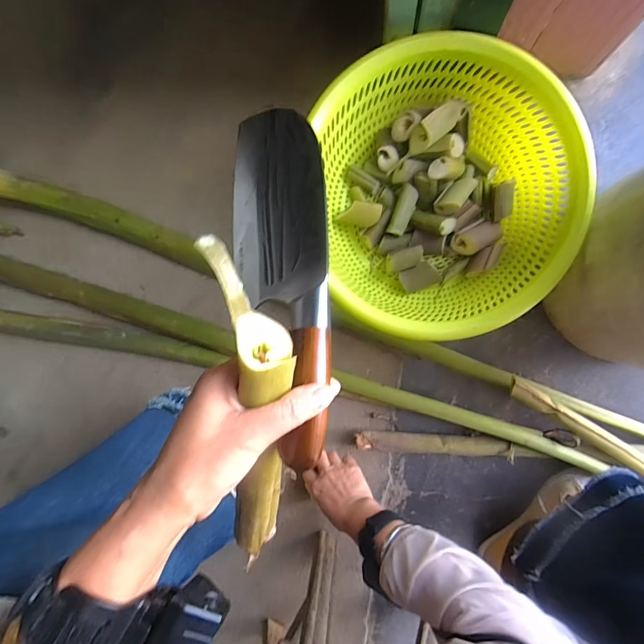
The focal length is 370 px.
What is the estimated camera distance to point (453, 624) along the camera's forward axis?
0.982 feet

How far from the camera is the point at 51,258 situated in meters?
0.697

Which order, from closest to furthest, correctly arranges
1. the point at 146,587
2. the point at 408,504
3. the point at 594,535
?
the point at 146,587
the point at 594,535
the point at 408,504

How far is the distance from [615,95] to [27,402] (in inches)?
43.84

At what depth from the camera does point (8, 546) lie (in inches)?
11.18

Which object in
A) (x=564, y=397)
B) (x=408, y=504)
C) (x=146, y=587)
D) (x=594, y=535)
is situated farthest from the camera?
(x=408, y=504)

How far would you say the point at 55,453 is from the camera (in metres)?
0.700

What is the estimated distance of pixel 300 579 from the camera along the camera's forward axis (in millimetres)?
638

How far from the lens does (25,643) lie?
0.179m

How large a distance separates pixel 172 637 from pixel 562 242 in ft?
1.713

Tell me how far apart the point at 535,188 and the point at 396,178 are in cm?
19.5

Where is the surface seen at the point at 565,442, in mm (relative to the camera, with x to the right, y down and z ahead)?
(362, 178, 521)

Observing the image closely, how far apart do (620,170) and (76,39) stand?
938 millimetres

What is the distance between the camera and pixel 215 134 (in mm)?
644

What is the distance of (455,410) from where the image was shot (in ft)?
1.793

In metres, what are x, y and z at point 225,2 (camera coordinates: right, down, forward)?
(-0.151, -0.509, 0.613)

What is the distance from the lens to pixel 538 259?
18.77 inches

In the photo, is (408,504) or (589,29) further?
(408,504)

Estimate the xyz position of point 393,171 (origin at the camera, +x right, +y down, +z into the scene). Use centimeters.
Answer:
(10.9, -22.4, 55.2)

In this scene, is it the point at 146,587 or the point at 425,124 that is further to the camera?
the point at 425,124

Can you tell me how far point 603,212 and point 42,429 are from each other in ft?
3.123

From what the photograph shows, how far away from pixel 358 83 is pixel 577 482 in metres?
0.642

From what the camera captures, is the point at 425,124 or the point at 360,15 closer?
the point at 425,124
